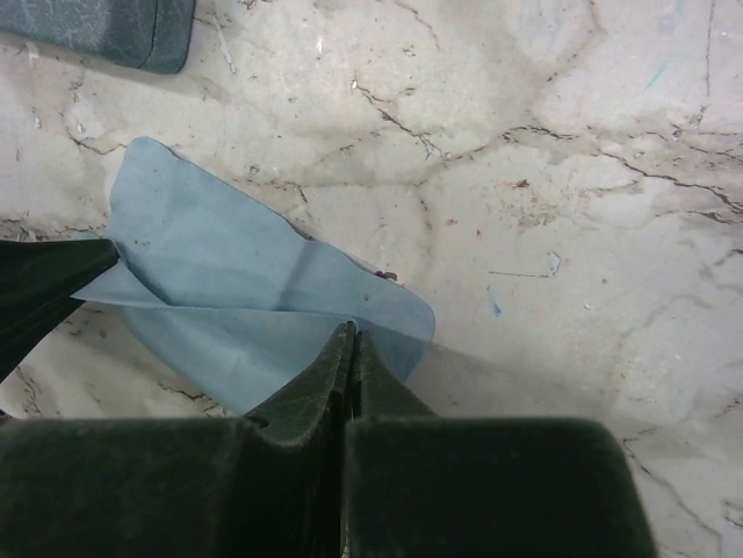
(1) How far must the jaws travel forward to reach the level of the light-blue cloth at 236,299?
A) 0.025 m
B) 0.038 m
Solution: A)
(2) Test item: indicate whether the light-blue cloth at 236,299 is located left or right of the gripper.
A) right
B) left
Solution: B)
